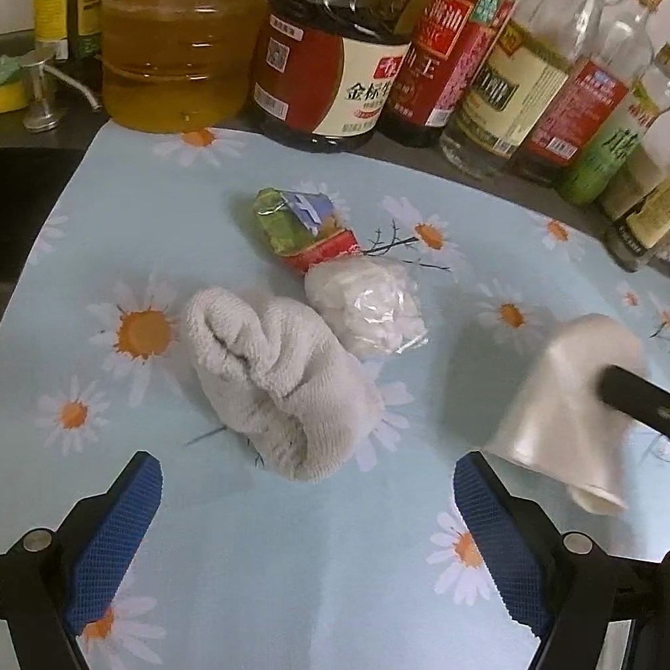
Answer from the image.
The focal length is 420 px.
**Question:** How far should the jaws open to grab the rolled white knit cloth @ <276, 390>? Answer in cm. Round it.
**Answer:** 6 cm

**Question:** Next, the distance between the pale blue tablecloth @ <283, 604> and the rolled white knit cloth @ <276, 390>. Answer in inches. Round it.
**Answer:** 4 in

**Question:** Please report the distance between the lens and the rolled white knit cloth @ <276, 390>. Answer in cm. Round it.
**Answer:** 14 cm

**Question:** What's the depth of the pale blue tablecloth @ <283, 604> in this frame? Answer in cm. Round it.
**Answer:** 15 cm

